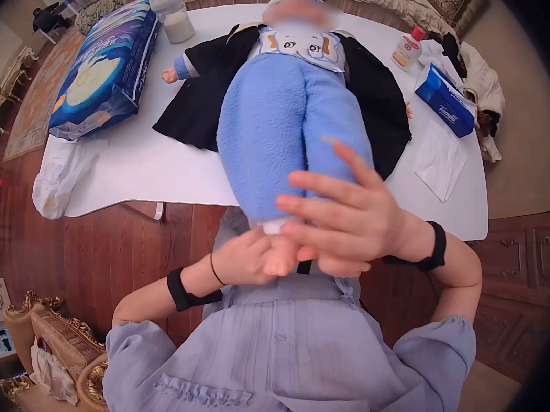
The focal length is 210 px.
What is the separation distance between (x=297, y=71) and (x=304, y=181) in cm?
14.8

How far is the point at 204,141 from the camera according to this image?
31.3cm

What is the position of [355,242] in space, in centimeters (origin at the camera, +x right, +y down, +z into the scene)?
(6.7, 3.0, 16.3)

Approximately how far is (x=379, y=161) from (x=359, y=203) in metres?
0.19

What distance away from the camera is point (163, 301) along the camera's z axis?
260 mm

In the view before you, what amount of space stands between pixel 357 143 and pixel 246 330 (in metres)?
0.25

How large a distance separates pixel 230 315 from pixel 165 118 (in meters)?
0.34

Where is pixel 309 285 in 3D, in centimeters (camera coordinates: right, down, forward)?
(6.1, 13.6, 33.9)

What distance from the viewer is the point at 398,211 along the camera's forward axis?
18.7 cm

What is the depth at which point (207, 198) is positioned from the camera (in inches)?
12.51

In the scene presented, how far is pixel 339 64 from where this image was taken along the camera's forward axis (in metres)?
0.26

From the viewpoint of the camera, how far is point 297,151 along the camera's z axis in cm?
22.4

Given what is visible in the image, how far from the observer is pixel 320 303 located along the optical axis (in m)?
0.26

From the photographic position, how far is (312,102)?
214 millimetres

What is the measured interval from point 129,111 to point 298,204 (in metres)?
0.34

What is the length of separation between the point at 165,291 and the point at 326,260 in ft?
0.79

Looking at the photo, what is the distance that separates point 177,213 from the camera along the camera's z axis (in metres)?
1.04

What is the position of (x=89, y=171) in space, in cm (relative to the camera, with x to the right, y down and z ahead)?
(-37.8, -7.3, 30.4)
